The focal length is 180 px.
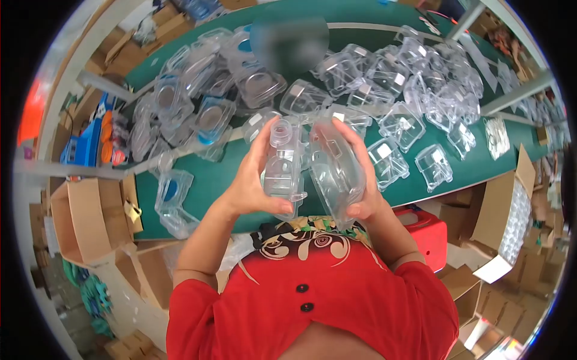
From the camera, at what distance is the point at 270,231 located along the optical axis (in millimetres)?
419

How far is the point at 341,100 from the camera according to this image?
534 mm

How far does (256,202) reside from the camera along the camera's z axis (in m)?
0.221

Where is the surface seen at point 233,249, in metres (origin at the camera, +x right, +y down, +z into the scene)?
(-0.205, 0.202, 0.568)

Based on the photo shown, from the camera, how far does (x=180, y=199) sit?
561 millimetres

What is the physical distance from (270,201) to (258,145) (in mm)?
77

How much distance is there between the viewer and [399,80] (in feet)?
1.470

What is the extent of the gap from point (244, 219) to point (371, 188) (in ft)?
1.219

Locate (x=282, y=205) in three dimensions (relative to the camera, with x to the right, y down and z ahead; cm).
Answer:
(-1.5, 1.9, 21.3)

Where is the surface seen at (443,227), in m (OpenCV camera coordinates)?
(0.767, 0.199, 0.711)

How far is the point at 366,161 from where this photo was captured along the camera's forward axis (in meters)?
0.226

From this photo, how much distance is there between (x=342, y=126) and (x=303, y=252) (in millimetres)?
191

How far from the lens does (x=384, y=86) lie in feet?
1.598

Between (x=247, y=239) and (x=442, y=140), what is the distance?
0.787 meters

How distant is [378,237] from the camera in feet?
0.981

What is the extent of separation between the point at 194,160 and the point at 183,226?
242 mm

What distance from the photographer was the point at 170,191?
20.30 inches
